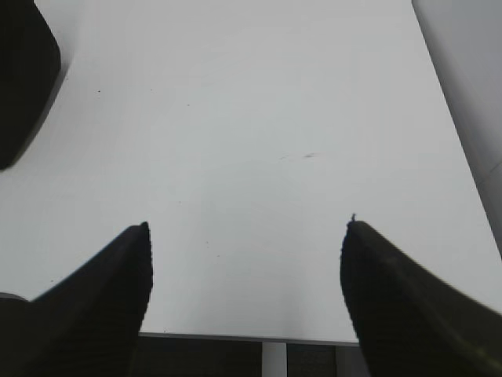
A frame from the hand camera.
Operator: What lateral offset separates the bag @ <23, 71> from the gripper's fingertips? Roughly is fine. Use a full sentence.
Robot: The lateral shift required before the jaws line up with the bag @ <23, 71> is 204 mm left.
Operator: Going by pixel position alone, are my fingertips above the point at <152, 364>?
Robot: Yes.
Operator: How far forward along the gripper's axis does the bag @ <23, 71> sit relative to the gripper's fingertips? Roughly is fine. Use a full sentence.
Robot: Projected onto the approach axis, the distance from the fingertips to the bag @ <23, 71> comes to 275 mm.
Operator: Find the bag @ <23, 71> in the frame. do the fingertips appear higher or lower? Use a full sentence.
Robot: The fingertips are lower in the frame.
